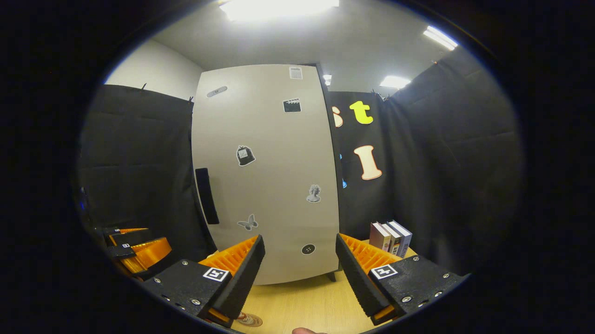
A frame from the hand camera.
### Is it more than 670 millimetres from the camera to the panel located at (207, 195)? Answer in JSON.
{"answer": false}

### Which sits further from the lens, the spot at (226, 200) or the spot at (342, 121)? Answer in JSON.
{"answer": "spot at (342, 121)"}

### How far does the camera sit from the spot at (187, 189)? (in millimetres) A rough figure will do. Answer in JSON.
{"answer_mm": 827}

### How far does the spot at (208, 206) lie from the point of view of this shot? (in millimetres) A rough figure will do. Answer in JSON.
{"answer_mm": 274}

